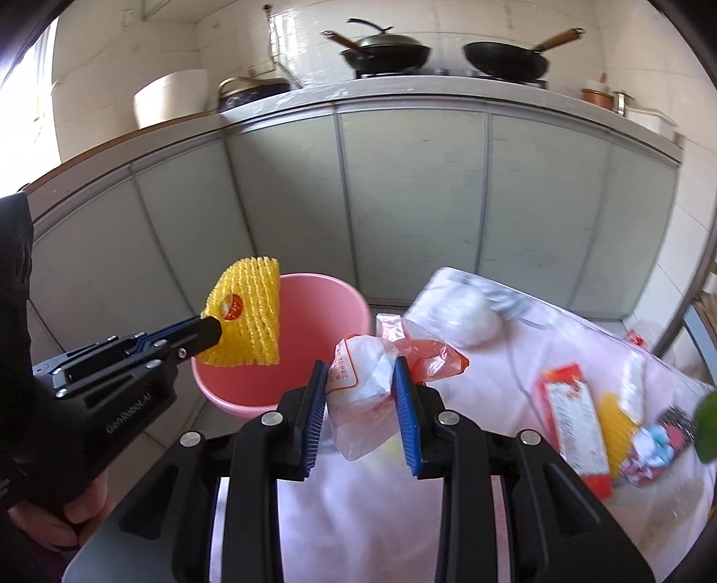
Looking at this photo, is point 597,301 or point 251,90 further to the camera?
point 597,301

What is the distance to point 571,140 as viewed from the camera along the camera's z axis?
1.573 feet

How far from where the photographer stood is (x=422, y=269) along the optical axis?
861mm

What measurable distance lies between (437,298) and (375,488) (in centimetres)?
22.5

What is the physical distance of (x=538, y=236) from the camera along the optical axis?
0.686 m

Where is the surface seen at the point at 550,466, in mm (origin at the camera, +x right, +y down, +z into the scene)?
(51, 46, 50)

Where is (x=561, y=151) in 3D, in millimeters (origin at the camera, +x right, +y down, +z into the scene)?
(536, -384, 511)

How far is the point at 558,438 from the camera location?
0.157m

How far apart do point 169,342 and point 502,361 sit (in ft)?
0.932

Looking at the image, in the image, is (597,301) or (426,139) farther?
(597,301)

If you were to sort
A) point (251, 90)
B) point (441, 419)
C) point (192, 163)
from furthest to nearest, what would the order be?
point (251, 90)
point (192, 163)
point (441, 419)

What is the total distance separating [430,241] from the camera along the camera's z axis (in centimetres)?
79.2

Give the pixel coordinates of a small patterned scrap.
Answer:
(654, 449)

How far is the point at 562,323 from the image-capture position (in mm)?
259

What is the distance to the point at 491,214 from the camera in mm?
690

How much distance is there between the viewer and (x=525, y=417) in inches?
7.82

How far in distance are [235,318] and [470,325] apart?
0.205 metres

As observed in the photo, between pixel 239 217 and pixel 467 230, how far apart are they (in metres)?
0.733
